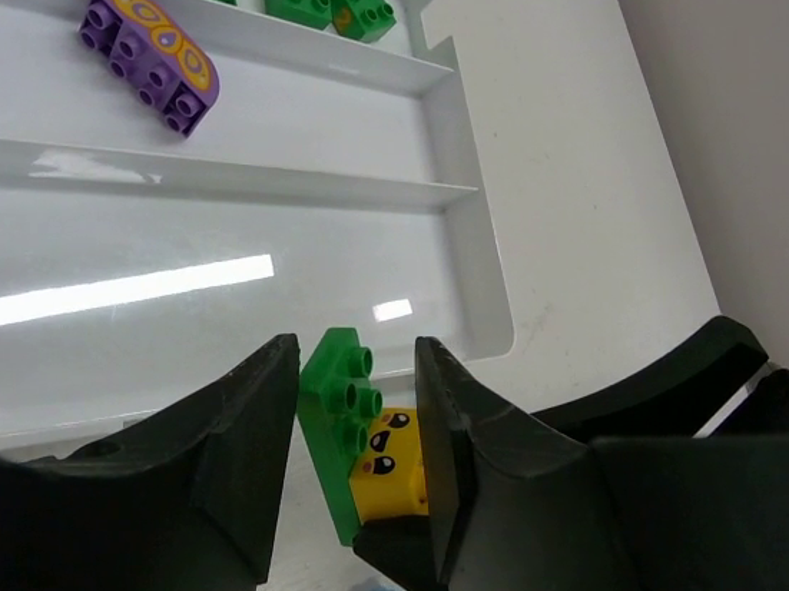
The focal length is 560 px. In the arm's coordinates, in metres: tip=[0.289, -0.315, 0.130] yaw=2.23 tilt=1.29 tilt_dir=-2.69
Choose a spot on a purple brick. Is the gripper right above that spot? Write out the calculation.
Purple brick: pixel (148, 50)
Going straight down, the gripper lands at: (335, 357)
Error right in the image ~ -0.052 m
Error up in the image ~ 0.137 m
Image right, in the arm's axes = (cos(yaw), sin(yaw)) = (cos(2.23), sin(2.23)) = (-0.612, 0.790)
Image up, in the arm's axes = (-sin(yaw), cos(yaw)) = (-0.790, -0.612)
Move = error right * image right + error up * image up = -0.052 * (-0.612, 0.790) + 0.137 * (-0.790, -0.612) = (-0.076, -0.125) m
Target = tip + move = (0.289, -0.315) + (-0.076, -0.125) = (0.213, -0.440) m
Length of the move = sqrt((-0.076)**2 + (-0.125)**2) = 0.146 m
Lined up (within 0.02 m)? 0.146 >= 0.02, so no
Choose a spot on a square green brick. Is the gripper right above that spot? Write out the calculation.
Square green brick: pixel (361, 13)
Going straight down, the gripper lands at: (335, 357)
Error right in the image ~ 0.060 m
Error up in the image ~ 0.228 m
Image right, in the arm's axes = (cos(yaw), sin(yaw)) = (cos(2.23), sin(2.23)) = (-0.612, 0.790)
Image up, in the arm's axes = (-sin(yaw), cos(yaw)) = (-0.790, -0.612)
Move = error right * image right + error up * image up = 0.060 * (-0.612, 0.790) + 0.228 * (-0.790, -0.612) = (-0.217, -0.092) m
Target = tip + move = (0.289, -0.315) + (-0.217, -0.092) = (0.072, -0.407) m
Length of the move = sqrt((-0.217)**2 + (-0.092)**2) = 0.236 m
Lined up (within 0.02 m)? 0.236 >= 0.02, so no
